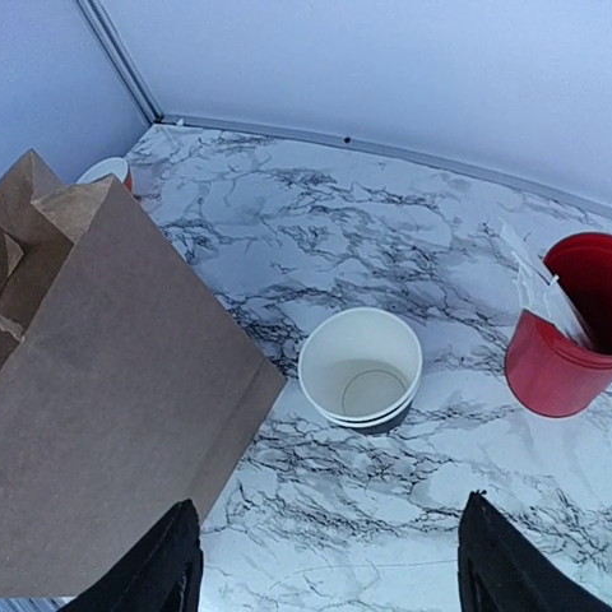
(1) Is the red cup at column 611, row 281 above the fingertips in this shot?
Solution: Yes.
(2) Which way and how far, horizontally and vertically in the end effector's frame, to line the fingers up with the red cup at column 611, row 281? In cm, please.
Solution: Right 23.7cm, then down 3.3cm.
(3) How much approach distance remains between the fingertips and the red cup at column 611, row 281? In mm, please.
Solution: 225mm.
